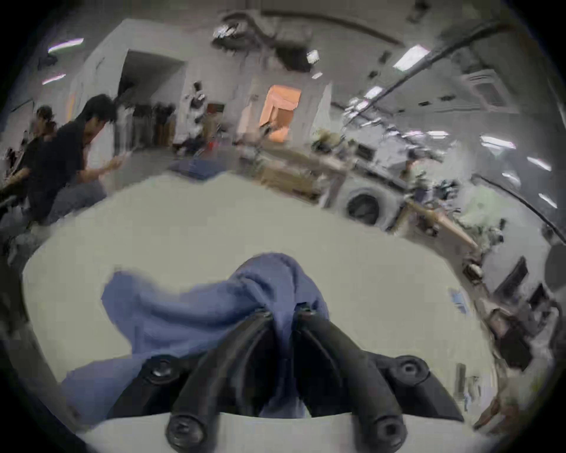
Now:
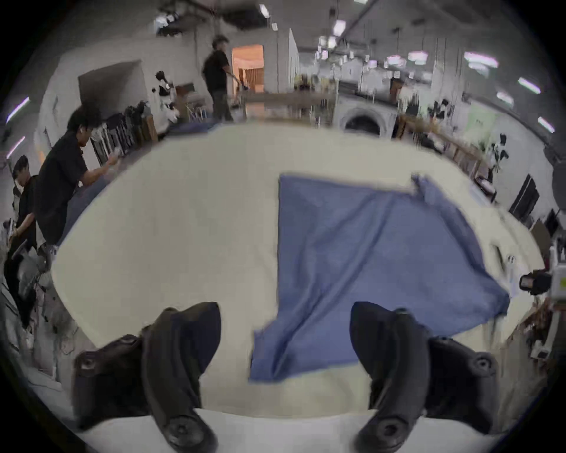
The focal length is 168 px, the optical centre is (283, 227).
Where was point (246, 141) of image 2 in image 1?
[234, 212]
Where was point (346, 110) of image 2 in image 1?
[353, 187]
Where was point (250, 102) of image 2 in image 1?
[265, 151]
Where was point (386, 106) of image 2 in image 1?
[394, 189]
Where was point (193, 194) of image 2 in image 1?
[155, 275]
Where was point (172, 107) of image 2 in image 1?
[197, 121]
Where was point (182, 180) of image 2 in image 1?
[152, 248]
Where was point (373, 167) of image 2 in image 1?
[356, 283]
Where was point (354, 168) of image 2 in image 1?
[334, 283]
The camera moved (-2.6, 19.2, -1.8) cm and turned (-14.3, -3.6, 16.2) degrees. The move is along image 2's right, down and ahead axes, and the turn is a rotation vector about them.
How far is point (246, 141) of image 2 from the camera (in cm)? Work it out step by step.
Match in image 1: (234, 212)
Lens distortion: too large to triangulate
Estimated depth ≈ 62.9 cm
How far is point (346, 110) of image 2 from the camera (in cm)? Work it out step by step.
Match in image 1: (353, 187)
Lens distortion: too large to triangulate
Estimated depth ≈ 114.4 cm
